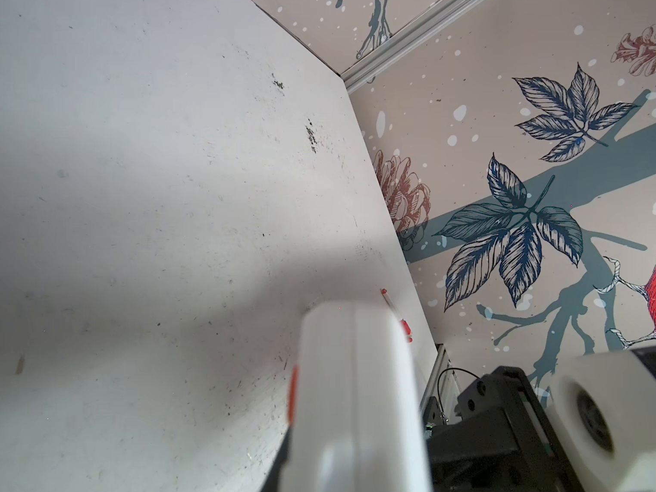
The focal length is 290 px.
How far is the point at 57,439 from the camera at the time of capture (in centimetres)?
15.8

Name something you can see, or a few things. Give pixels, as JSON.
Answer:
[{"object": "remote", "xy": [356, 391]}]

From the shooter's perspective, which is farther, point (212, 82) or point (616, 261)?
point (616, 261)

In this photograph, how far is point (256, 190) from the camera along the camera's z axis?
34.3 centimetres

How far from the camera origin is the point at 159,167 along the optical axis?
251 millimetres

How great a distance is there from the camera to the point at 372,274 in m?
0.54

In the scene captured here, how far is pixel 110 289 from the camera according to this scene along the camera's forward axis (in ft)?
0.64

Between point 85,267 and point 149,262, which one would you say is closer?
point 85,267

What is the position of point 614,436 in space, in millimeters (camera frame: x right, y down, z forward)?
(89, 55, 86)

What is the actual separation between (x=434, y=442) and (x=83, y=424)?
7.35 inches

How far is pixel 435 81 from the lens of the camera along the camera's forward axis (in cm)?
70.3

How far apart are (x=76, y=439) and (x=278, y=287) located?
0.613 feet

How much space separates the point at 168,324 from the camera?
0.22 meters

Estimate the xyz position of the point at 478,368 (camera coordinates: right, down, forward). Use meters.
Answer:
(0.385, 0.291, 0.725)

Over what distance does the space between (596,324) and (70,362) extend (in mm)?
829

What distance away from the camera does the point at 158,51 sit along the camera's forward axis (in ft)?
0.94

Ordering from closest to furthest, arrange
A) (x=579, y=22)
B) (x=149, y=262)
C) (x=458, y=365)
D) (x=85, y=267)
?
(x=85, y=267)
(x=149, y=262)
(x=579, y=22)
(x=458, y=365)

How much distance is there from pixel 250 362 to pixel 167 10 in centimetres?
35.1
